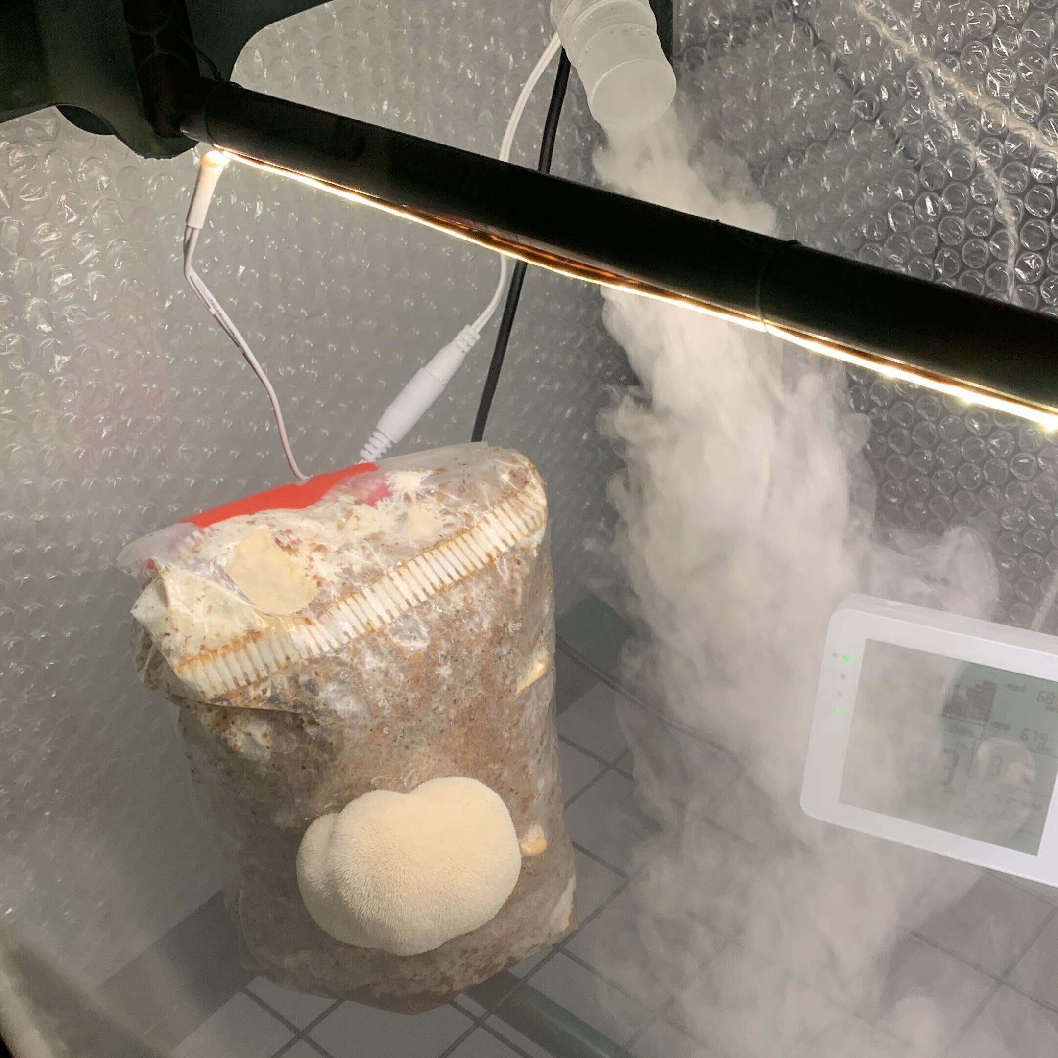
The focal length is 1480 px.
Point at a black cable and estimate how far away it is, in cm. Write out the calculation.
Position in the image: (521, 265)
Opposite edges: (477, 439), (563, 49)
Apparent size = sqrt((563 - 477)**2 + (439 - 49)**2) = 399 px
Actual size ~ 19.4 cm
Distance from the camera = focal length * actual size / apparent size = 1480 * 19.4 / 399 = 72.0 cm
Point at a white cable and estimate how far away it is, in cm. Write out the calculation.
Position in the image: (471, 332)
Opposite edges: (375, 459), (557, 34)
Apparent size = sqrt((557 - 375)**2 + (459 - 34)**2) = 462 px
Actual size ~ 20.5 cm
Distance from the camera = focal length * actual size / apparent size = 1480 * 20.5 / 462 = 65.7 cm
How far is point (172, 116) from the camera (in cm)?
53.2
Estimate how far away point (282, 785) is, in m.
0.57
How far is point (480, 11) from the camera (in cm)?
74.0
